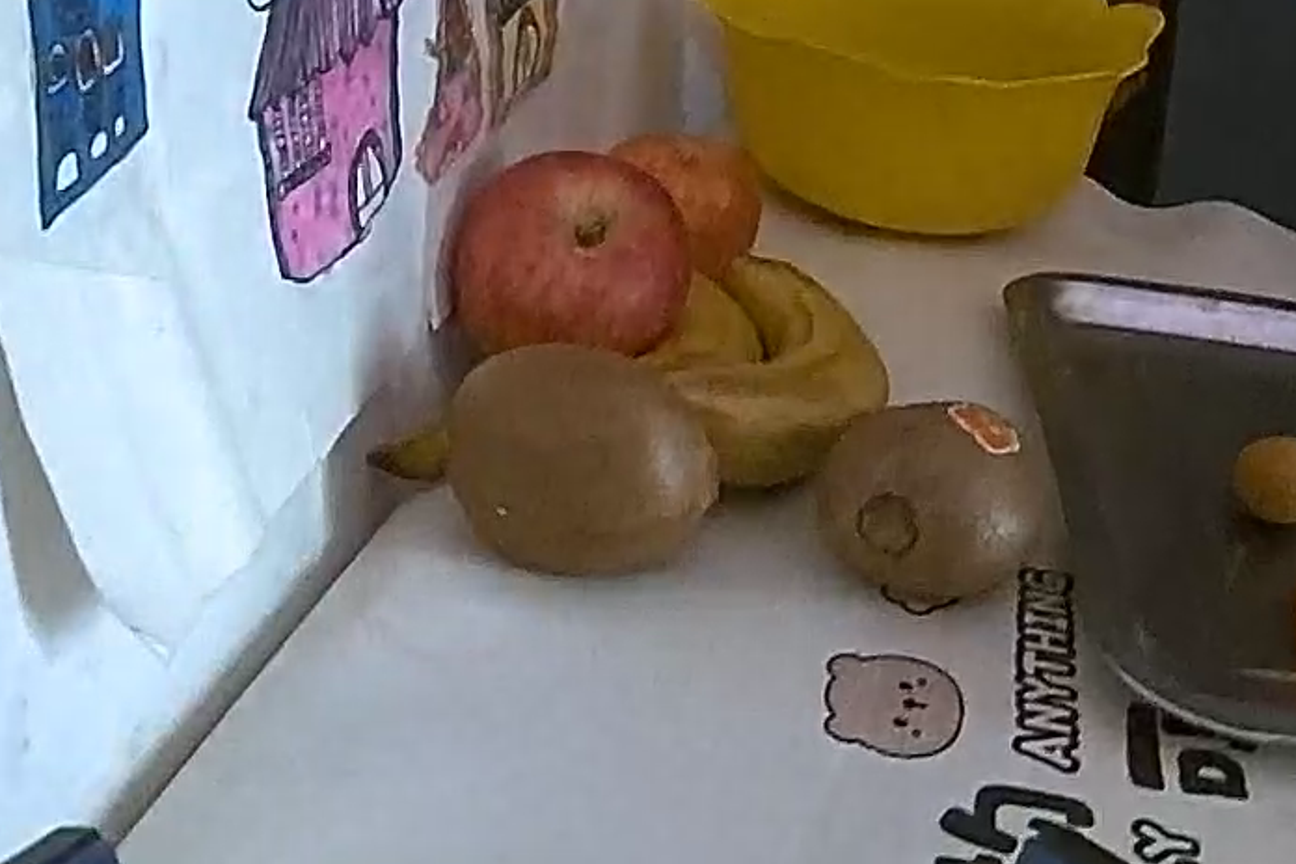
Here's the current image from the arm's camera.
In a horizontally flipped copy of this photo, which side would the banana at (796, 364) be on compared with the small round brown fruit at (1282, 481), right or left?
A: right
B: left
=> A
Going sideways from the right border of the picture to the brown kiwi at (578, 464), would the path cross the small round brown fruit at (1282, 481)'s horizontal position?
A: no
B: yes
=> B
If the photo were rotated a quarter turn counterclockwise, would the steel tray at (1159, 380) end up nearer the bottom or top?
A: bottom
B: top
=> B
If the robot shifts sideways to the camera's right, does it go toward or away from the yellow bowl at (909, 86)?
A: away from
B: toward
=> B
Pulling a string tight with the banana as the anchor and the brown kiwi as the far end, which way does it stretch in the image, right or left?
A: left
B: right
=> A
